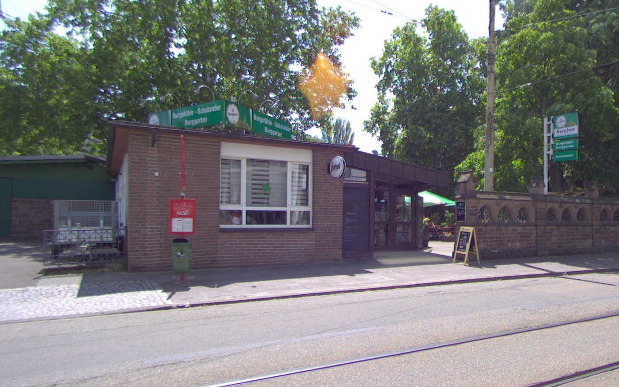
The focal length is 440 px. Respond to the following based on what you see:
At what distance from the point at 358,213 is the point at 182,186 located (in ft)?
18.9

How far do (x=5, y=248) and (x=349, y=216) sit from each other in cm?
1123

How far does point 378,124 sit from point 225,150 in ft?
116

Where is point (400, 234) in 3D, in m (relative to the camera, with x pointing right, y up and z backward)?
(3.61, -1.56, -16.93)

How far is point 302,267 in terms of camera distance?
443 inches

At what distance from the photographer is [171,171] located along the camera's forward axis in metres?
11.3

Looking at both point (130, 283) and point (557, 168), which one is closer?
point (130, 283)

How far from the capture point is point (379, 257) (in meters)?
13.2

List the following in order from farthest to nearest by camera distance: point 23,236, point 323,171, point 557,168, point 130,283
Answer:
1. point 557,168
2. point 23,236
3. point 323,171
4. point 130,283

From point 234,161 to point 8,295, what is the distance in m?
5.88

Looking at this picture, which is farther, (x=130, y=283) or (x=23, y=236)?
(x=23, y=236)

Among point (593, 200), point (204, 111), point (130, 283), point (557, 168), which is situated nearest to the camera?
point (130, 283)

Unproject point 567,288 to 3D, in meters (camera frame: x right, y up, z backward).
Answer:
(5.46, -1.92, -8.65)

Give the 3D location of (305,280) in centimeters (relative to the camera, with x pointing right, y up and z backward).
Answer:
(-6, -183, -950)

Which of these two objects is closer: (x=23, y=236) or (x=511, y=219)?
(x=511, y=219)

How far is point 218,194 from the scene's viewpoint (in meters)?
12.3

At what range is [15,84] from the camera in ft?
74.3

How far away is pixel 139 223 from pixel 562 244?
48.5 feet

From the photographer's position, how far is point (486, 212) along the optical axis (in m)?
14.7

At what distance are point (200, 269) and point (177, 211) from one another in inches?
74.0

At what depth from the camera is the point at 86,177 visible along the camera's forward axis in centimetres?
2321

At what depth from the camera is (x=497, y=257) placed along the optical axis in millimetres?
13957

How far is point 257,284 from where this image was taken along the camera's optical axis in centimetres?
925
